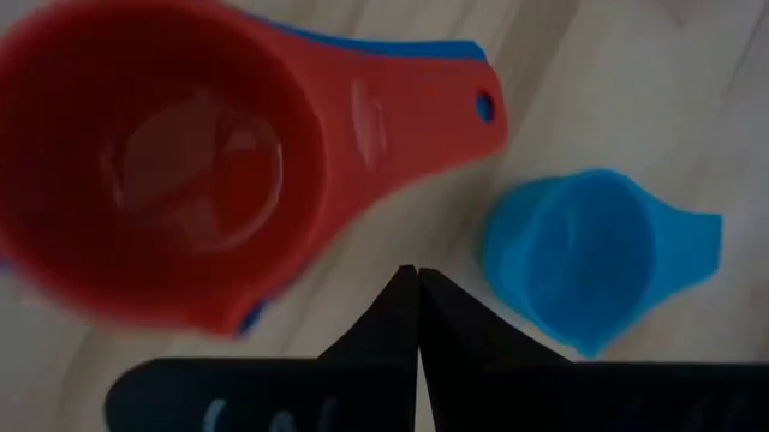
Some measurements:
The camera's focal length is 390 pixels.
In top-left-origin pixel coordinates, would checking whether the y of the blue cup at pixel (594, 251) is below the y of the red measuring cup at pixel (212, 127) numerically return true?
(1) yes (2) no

2

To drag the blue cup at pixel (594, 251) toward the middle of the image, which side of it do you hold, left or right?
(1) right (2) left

2

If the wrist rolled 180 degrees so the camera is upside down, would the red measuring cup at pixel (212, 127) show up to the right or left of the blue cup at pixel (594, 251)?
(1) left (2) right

2

